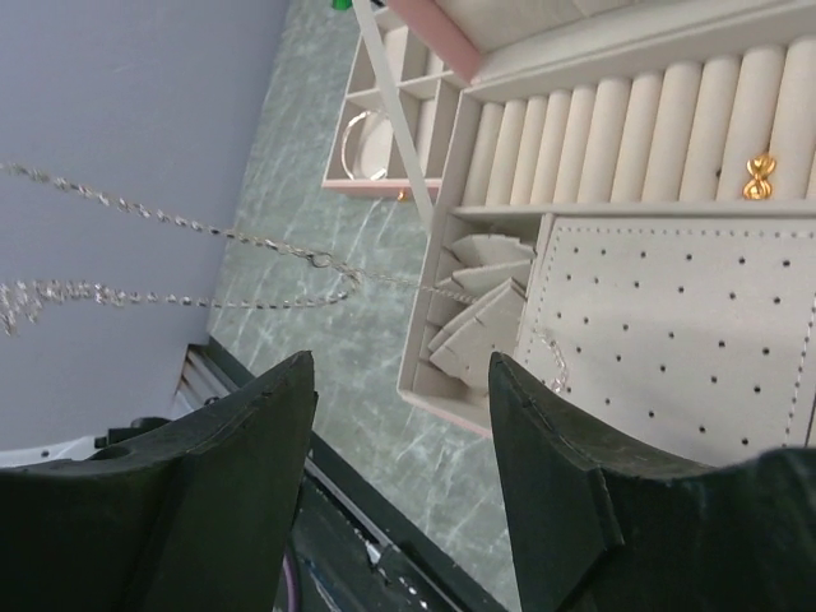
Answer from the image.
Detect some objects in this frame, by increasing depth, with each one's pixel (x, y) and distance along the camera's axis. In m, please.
gold earring: [760, 168]; 0.166 m
beige jewelry box: [689, 109]; 0.190 m

